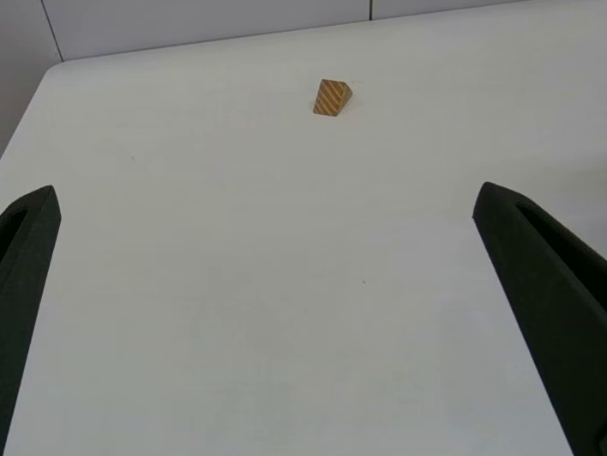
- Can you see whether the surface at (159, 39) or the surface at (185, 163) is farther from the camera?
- The surface at (159, 39).
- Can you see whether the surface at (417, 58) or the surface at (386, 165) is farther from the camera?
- The surface at (417, 58).
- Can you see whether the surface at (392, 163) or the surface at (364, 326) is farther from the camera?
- The surface at (392, 163).
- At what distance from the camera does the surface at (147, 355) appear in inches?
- ~13.5 in.
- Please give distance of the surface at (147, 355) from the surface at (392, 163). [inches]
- ~10.3 in.
